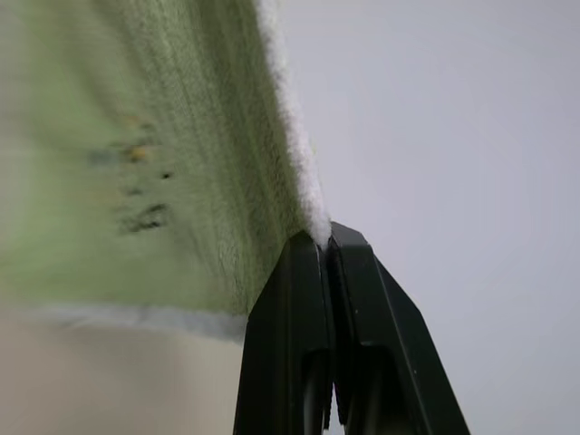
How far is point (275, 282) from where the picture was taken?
0.073 m
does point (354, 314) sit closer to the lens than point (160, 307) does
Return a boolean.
true
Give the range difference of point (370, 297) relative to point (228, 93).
-0.041 m
